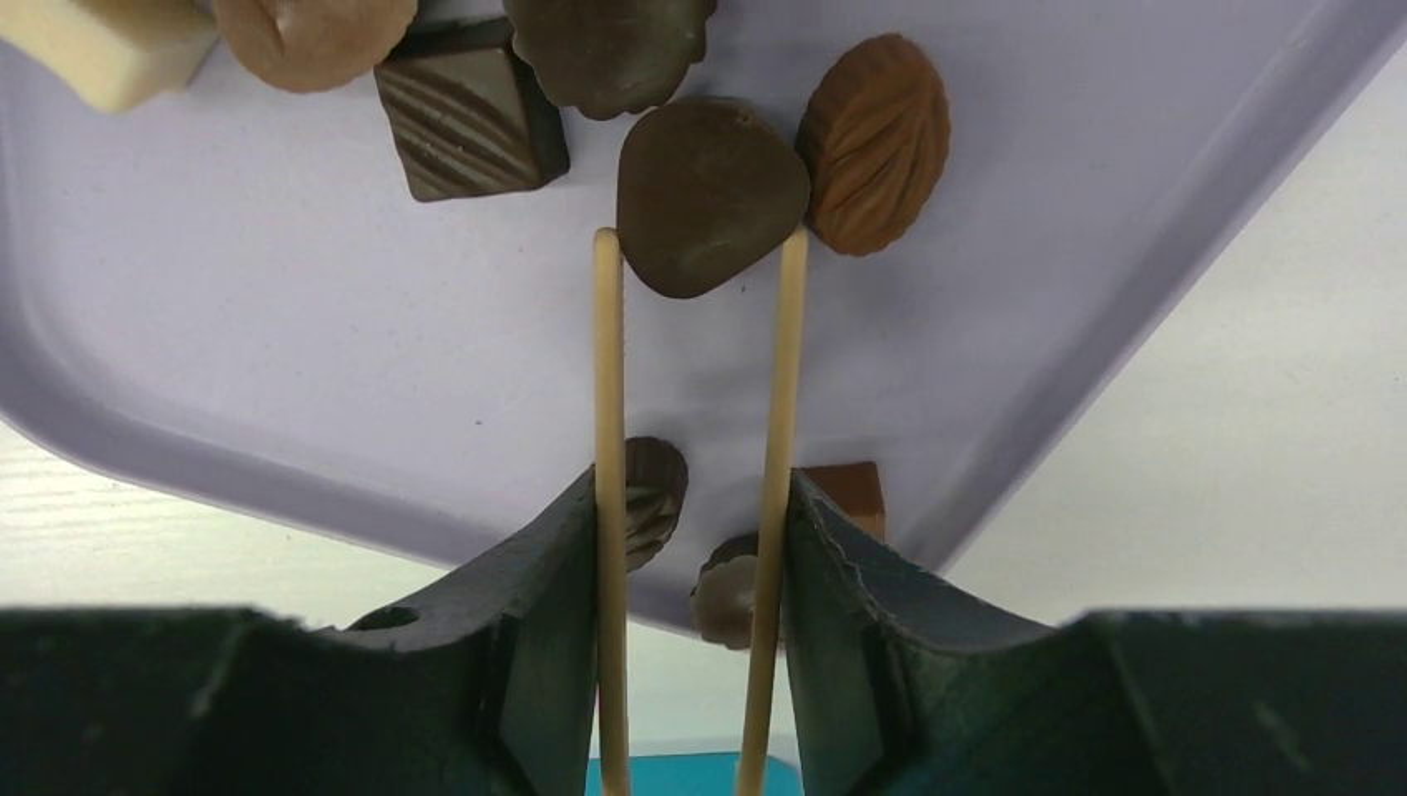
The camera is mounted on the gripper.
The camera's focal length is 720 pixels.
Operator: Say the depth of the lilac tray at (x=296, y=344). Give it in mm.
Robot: Roughly 153 millimetres from the viewpoint.
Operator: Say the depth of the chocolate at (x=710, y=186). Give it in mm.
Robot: Roughly 114 millimetres from the viewpoint.
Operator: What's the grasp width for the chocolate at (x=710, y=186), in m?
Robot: It's about 0.030 metres across.
